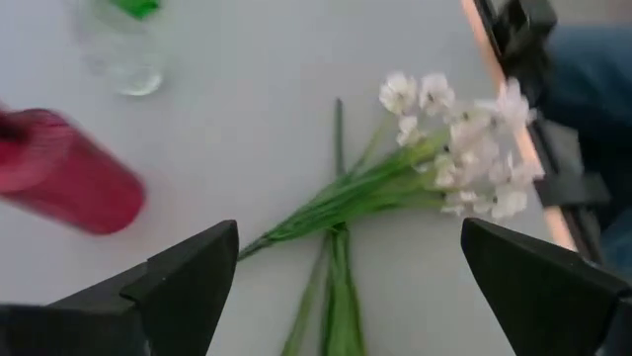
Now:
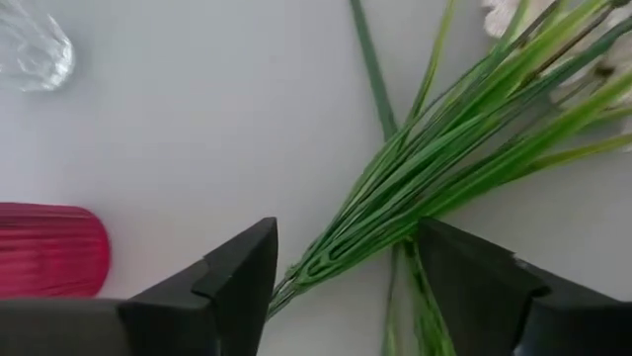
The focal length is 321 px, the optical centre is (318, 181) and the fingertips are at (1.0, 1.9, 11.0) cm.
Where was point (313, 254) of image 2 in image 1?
[282, 225]
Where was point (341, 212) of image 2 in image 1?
[299, 208]
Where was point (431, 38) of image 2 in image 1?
[371, 136]
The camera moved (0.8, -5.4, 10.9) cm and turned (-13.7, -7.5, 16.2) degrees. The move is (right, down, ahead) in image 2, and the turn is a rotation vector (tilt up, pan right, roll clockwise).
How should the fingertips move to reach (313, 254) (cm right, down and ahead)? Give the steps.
Match in image 1: (282, 225)
Lens distortion: small
Corrected for the turn = (282, 225) rotated by (13.7, 7.5, -16.2) degrees = (327, 151)
Parallax in y = 151 - 254 = -103 px
Pixels from centre = 151 - 181 = -30 px
Depth = (focal length * move down - pixels from centre * move ahead) / parallax = (321 * (-5.4) - (-30) * 10.9) / (-103) = (-1733.4 - (-327)) / (-103) = -1406.4 / (-103) = 13.7 cm
Right of the camera = (x - centre x) * depth / focal length = (313 - 318) * 13.7 / 321 = -0.2 cm
Down from the camera = (y - centre y) * depth / focal length = (254 - 181) * 13.7 / 321 = 3.1 cm
From the fingertips = (right, down, depth) - fingertips = (-0.2, 3.1, 13.7) - (1.0, 1.9, 11.0) = (-1.2, 1.2, 2.7) cm
Between the fingers? no
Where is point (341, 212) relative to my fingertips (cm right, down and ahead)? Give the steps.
Match in image 1: (299, 208)
Lens distortion: small
Corrected for the turn = (299, 208) rotated by (13.7, 7.5, -16.2) degrees = (338, 130)
Parallax in y = 130 - 212 = -82 px
Pixels from centre = 130 - 181 = -51 px
Depth = (focal length * move down - pixels from centre * move ahead) / parallax = (321 * (-5.4) - (-51) * 10.9) / (-82) = (-1733.4 - (-555.9)) / (-82) = -1177.5 / (-82) = 14.4 cm
Right of the camera = (x - centre x) * depth / focal length = (341 - 318) * 14.4 / 321 = 1.0 cm
Down from the camera = (y - centre y) * depth / focal length = (212 - 181) * 14.4 / 321 = 1.4 cm
From the fingertips = (right, down, depth) - fingertips = (1.0, 1.4, 14.4) - (1.0, 1.9, 11.0) = (0.0, -0.5, 3.4) cm
Between the fingers? no
